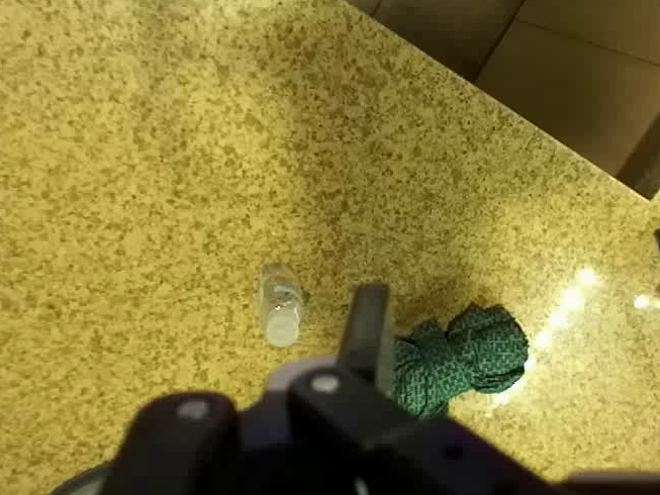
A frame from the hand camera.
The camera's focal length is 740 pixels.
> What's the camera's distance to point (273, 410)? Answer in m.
I'd estimate 0.119 m.
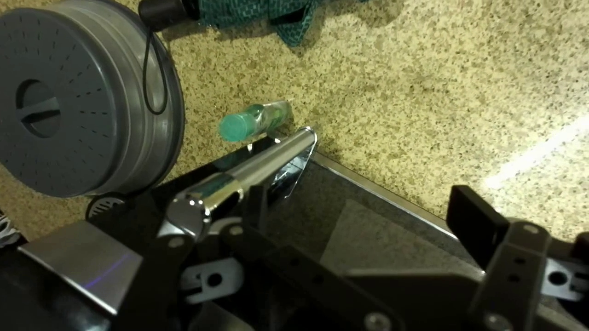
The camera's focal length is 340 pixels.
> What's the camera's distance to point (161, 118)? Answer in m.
I'd estimate 0.393 m.
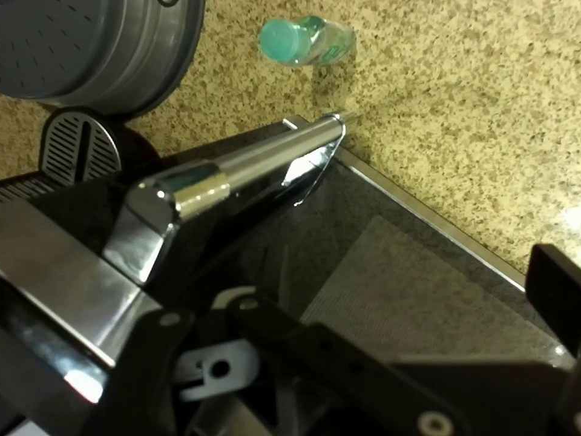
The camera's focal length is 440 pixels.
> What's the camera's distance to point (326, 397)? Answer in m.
I'd estimate 0.082 m.
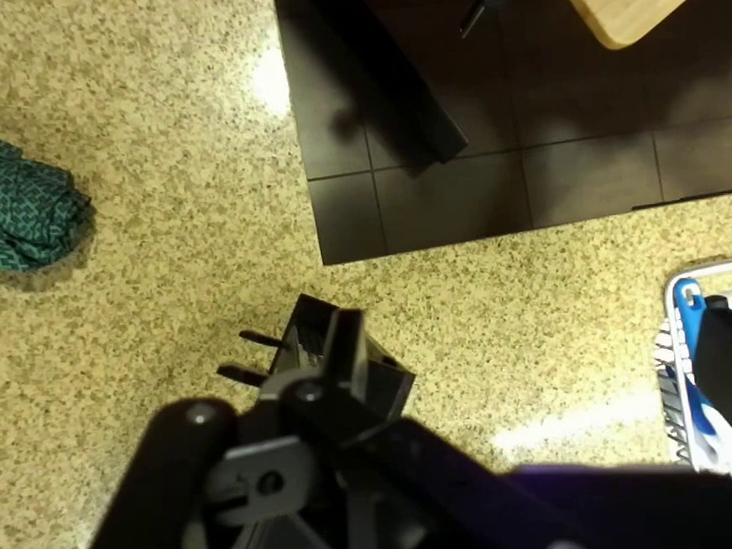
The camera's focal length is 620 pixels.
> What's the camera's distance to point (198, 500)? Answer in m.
I'd estimate 0.091 m.
